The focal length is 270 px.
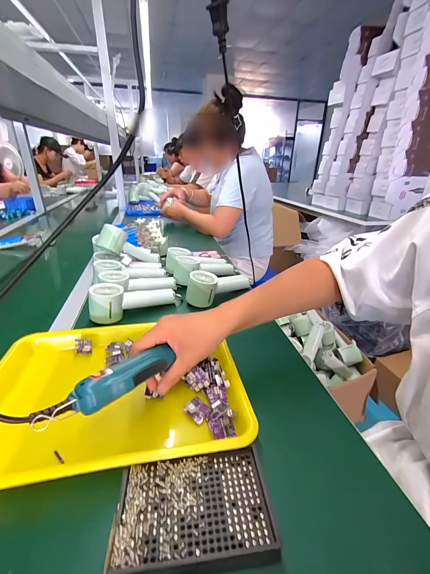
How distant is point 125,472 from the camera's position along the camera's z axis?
26.2 cm

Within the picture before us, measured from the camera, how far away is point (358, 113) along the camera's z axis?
1419 millimetres

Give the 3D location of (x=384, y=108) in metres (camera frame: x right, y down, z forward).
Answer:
(0.818, -0.857, 1.296)

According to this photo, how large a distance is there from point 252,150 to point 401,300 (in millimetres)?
972

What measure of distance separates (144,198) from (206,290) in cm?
133.2

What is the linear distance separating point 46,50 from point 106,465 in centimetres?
155.5

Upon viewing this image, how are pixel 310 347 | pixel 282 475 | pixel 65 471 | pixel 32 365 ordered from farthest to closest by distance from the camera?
pixel 310 347 → pixel 32 365 → pixel 282 475 → pixel 65 471

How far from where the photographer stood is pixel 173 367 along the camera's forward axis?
0.353 m

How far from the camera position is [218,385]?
367 mm

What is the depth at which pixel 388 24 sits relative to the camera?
1.176 meters

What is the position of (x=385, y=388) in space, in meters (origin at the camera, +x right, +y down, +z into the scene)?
(0.736, 0.437, 1.164)

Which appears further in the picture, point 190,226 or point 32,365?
point 190,226

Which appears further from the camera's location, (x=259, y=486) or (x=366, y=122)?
(x=366, y=122)

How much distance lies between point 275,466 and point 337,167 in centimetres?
162.6

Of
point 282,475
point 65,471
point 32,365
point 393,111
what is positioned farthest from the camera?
point 393,111

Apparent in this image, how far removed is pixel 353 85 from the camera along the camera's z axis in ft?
5.033

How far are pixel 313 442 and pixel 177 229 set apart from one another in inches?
40.57

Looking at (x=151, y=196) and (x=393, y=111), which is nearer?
(x=393, y=111)

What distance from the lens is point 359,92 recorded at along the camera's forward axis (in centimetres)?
141.3

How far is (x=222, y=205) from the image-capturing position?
1074 mm

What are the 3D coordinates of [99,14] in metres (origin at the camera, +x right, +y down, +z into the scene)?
(-0.750, -1.760, 1.743)

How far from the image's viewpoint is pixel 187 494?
0.254 metres

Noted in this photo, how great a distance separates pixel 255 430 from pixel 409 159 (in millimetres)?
1470
